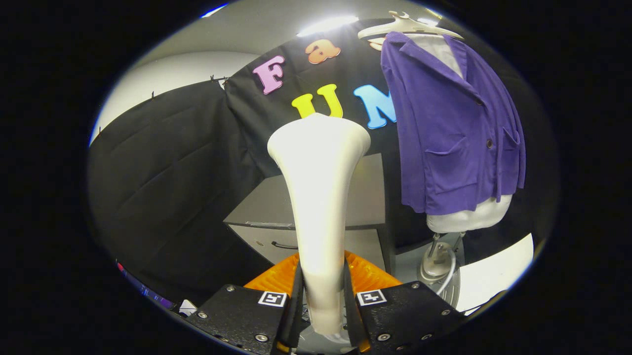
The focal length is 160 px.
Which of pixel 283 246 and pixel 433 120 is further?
pixel 283 246

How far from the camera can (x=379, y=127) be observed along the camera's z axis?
80.1 cm

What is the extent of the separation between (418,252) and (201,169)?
5.495 ft

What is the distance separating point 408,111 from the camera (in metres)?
0.296

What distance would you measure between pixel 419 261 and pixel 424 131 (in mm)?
1139

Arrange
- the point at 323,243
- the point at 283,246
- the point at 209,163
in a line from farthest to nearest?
the point at 209,163
the point at 283,246
the point at 323,243

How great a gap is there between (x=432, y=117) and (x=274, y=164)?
103.6 centimetres

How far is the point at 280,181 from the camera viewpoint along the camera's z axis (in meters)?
0.604

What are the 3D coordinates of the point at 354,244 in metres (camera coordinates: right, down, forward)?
(0.065, 0.133, 0.286)

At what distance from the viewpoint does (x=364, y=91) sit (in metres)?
0.723

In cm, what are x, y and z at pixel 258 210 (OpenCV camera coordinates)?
(-18.2, 8.9, 44.2)

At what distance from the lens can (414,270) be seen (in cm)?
87.0

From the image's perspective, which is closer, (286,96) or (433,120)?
(433,120)

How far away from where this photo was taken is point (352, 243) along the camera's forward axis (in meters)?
0.287

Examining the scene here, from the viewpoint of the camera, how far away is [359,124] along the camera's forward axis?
2.781 ft

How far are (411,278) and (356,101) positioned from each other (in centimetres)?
137.6

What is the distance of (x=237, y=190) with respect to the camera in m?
1.004

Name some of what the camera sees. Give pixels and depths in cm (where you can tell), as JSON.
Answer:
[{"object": "white dress form", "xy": [468, 217]}, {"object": "purple jacket", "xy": [452, 128], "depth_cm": 25.4}, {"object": "metal stand", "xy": [436, 266], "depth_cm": 66.9}, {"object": "pale hanger", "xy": [407, 26]}, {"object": "white steamer", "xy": [318, 196], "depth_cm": 11.2}, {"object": "grey cabinet", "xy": [276, 211], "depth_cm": 40.2}]
